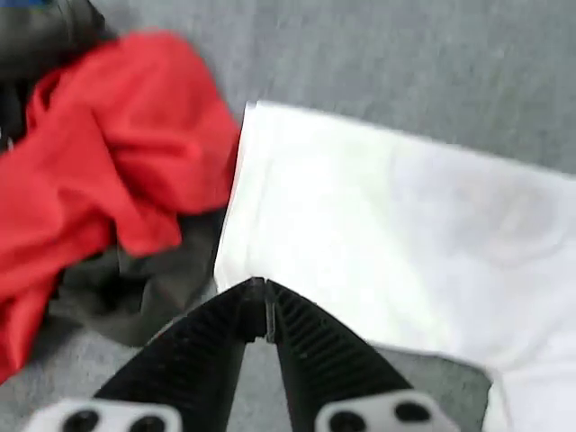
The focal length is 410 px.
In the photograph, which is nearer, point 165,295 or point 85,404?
point 85,404

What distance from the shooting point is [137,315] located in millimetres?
234

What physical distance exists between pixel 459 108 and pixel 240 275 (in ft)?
0.614

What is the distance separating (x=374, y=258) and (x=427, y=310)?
2.00 inches

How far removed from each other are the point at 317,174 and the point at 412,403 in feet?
0.690

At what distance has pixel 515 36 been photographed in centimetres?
28.1

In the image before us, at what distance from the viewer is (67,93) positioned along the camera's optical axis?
23.5 centimetres

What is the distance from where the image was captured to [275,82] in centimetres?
27.7

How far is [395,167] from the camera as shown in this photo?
279 millimetres

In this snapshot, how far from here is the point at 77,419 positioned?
0.072 meters

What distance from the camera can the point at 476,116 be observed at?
28.1 centimetres

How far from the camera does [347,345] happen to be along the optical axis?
0.320 feet

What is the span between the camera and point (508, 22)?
280mm

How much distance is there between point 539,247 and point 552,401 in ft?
0.354

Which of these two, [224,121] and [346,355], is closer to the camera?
[346,355]

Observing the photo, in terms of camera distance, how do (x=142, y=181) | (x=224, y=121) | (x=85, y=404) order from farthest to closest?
1. (x=224, y=121)
2. (x=142, y=181)
3. (x=85, y=404)

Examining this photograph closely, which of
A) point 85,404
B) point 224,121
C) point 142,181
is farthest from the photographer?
point 224,121

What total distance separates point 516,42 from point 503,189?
101 millimetres

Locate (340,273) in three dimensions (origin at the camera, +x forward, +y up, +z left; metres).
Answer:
(0.278, -0.041, -0.042)

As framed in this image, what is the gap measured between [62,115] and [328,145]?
16.0cm

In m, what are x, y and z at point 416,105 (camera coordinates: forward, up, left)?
(0.279, 0.073, -0.094)

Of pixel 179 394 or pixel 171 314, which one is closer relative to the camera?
pixel 179 394

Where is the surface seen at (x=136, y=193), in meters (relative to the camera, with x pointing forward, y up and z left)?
(0.218, 0.010, 0.075)
